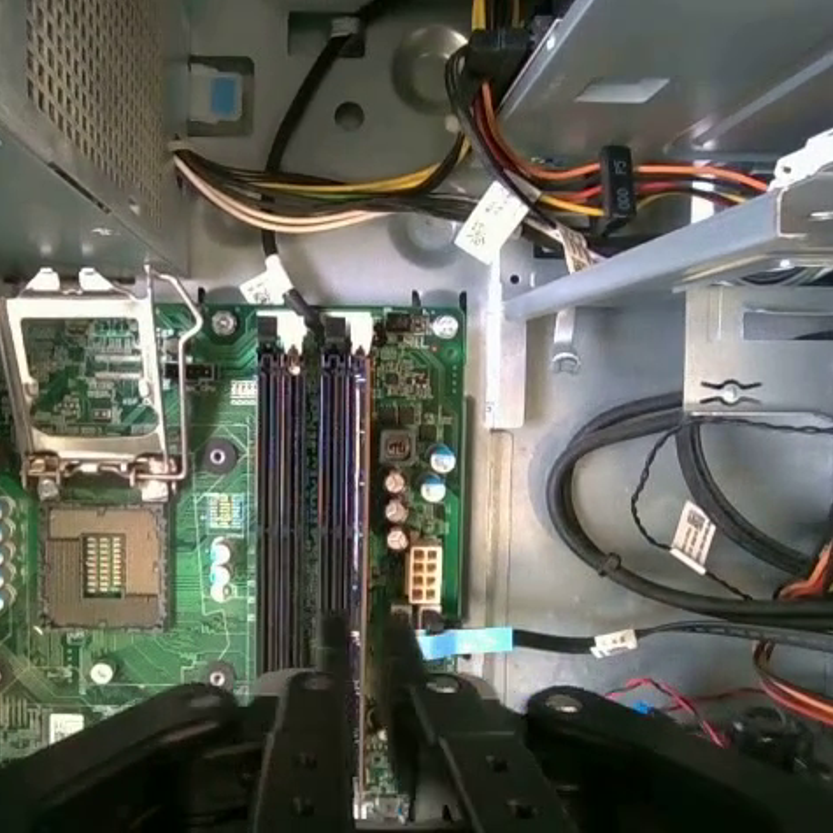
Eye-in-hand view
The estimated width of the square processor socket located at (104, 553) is 40 mm.
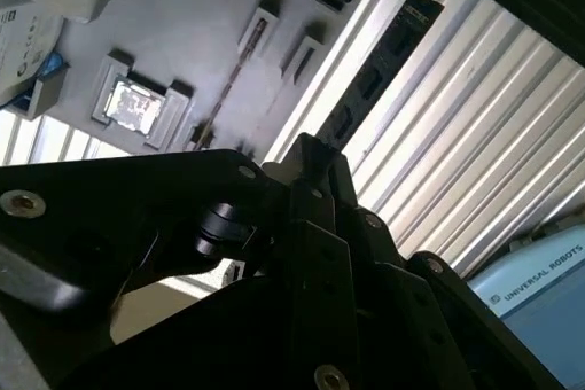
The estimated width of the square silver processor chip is 36 mm.
